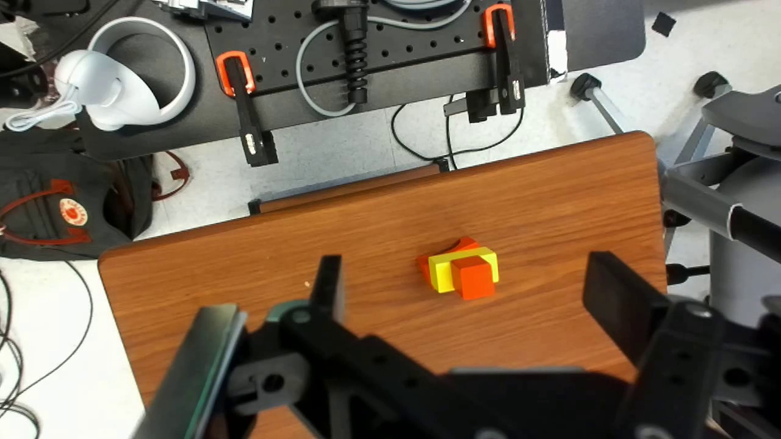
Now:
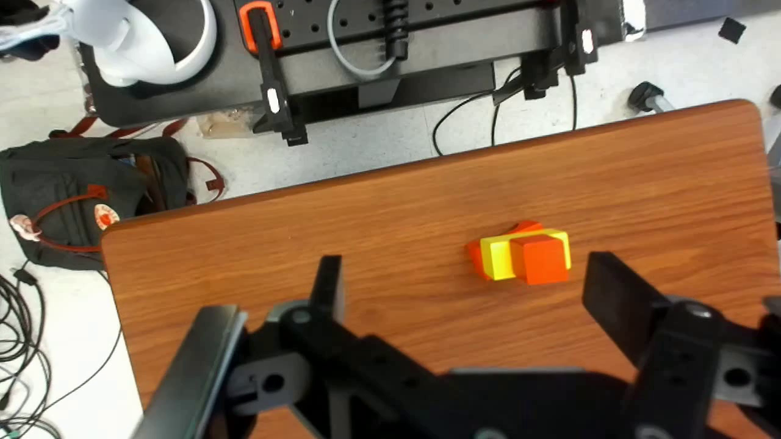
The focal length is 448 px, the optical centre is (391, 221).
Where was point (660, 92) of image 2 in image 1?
[598, 84]
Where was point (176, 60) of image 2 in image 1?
[160, 106]
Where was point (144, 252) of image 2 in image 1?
[140, 274]
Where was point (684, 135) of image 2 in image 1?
[594, 164]
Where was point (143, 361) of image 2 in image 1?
[144, 366]
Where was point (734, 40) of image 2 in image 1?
[665, 33]
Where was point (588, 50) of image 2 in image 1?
[517, 97]
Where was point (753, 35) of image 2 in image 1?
[682, 29]
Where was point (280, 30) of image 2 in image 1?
[254, 75]
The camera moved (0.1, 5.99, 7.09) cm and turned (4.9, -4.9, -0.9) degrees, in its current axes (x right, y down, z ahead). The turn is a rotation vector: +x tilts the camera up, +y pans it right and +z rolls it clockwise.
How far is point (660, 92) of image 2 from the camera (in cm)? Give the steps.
Match in image 1: (598, 84)
Lens distortion: small
Without the rotation = (598, 84) rotated by (-4.9, 4.9, 0.9) degrees = (643, 123)
Disparity in y = 123 - 92 = 31 px
Pixels from centre = 123 - 221 = -98 px
Depth = (focal length · move down - pixels from centre · move ahead) / disparity = (448 · 5.99 - (-98) · 7.09) / 31 = (2683.52 - (-694.82)) / 31 = 3378.34 / 31 = 109.0 cm
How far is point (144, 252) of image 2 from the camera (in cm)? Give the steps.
Match in image 1: (140, 274)
Lens distortion: small
Without the rotation = (140, 274) rotated by (-4.9, 4.9, 0.9) degrees = (184, 307)
Disparity in y = 307 - 252 = 55 px
Pixels from centre = 307 - 221 = 86 px
Depth = (focal length · move down - pixels from centre · move ahead) / disparity = (448 · 5.99 - 86 · 7.09) / 55 = (2683.52 - 609.74) / 55 = 2073.78 / 55 = 37.7 cm
